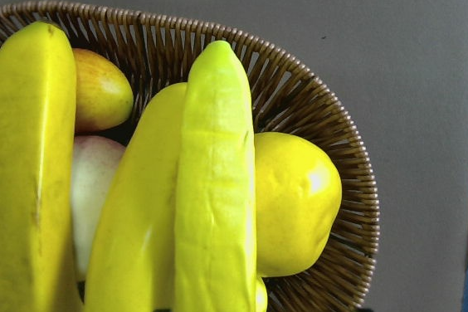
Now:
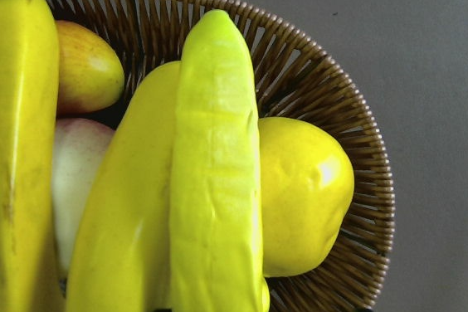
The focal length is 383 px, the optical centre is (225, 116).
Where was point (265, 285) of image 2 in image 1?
[262, 285]
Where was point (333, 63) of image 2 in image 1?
[321, 83]
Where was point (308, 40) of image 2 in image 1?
[297, 63]
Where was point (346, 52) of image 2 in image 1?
[334, 72]
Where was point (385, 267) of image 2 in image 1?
[372, 267]
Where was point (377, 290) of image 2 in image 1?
[366, 289]
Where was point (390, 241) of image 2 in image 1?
[376, 244]
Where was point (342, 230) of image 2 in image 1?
[332, 234]
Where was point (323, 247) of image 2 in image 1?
[314, 249]
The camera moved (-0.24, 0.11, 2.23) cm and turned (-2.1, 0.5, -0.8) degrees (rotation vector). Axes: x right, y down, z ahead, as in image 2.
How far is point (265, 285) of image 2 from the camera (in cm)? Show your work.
In image 1: (262, 285)
Lens distortion: small
Corrected for the turn = (262, 285) rotated by (2.1, -0.5, 0.8) degrees = (256, 269)
Shift in y = 269 − 285 = -16 px
Pixels from centre = 269 − 116 = 153 px
Depth = (focal length × move down − pixels from centre × move ahead) / shift = (383 × 0.11 − 153 × 2.23) / (-16) = (42.13 − 341.19) / (-16) = -299.06 / (-16) = 18.7 cm
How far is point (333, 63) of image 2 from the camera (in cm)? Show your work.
In image 1: (321, 83)
Lens distortion: small
Corrected for the turn = (321, 83) rotated by (2.1, -0.5, 0.8) degrees = (318, 70)
Shift in x = 318 − 333 = -15 px
Pixels from centre = 318 − 225 = 93 px
Depth = (focal length × move right − pixels from centre × move ahead) / shift = (383 × (-0.24) − 93 × 2.23) / (-15) = (-91.92 − 207.39) / (-15) = -299.31 / (-15) = 20.0 cm
